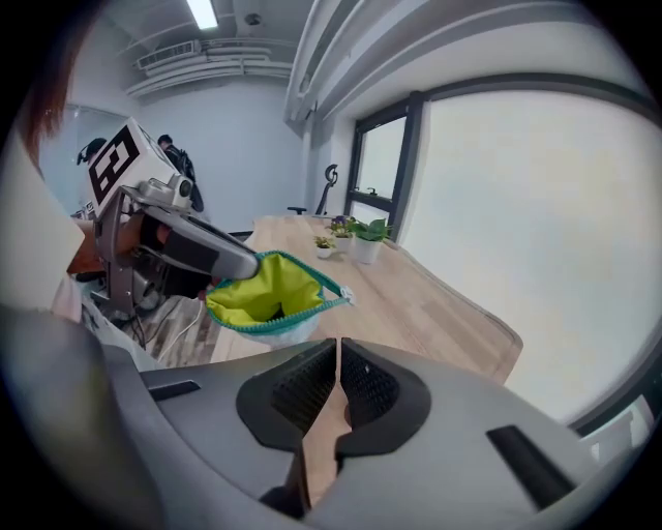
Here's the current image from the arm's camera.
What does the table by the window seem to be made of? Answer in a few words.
Light-coloured wood

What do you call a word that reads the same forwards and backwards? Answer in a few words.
A palindrome

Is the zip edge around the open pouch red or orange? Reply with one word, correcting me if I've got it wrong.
Teal

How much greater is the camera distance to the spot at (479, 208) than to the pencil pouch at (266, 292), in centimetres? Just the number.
48.2

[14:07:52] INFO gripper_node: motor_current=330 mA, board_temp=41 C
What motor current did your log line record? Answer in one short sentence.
The motor current recorded was 330 mA.

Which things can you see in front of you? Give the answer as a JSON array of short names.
["table", "open pouch", "potted plants", "window", "gripper", "ceiling light", "pipes", "people"]

